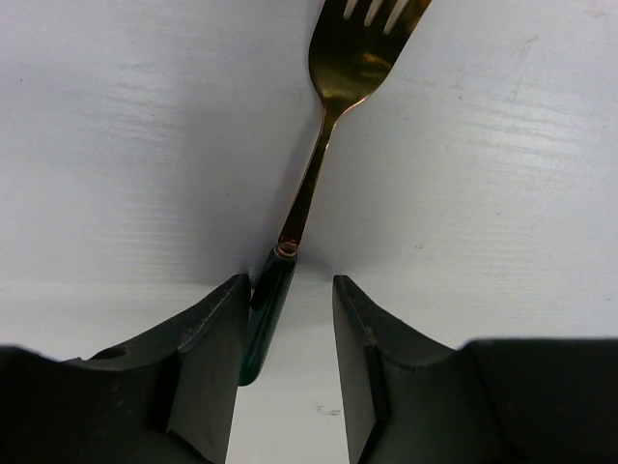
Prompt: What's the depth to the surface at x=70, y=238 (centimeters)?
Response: ~13 centimeters

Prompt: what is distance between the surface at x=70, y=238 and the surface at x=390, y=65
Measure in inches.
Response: ~5 inches

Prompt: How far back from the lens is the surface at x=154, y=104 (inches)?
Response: ~4 inches

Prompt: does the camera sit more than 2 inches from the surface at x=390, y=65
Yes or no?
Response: yes

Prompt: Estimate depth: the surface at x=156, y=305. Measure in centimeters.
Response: ~15 centimeters

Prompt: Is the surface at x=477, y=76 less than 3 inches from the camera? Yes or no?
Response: no

